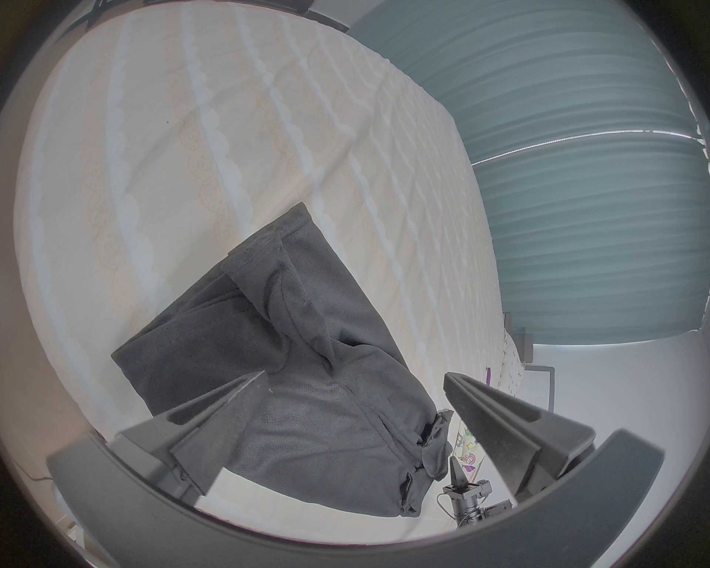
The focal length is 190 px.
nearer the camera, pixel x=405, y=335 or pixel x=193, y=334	pixel x=193, y=334
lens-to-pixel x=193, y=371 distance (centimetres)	8.4
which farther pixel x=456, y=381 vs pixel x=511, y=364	pixel x=511, y=364
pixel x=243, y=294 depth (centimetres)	10.6
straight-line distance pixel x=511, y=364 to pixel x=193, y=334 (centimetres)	161.5
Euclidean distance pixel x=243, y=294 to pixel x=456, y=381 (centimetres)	12.5
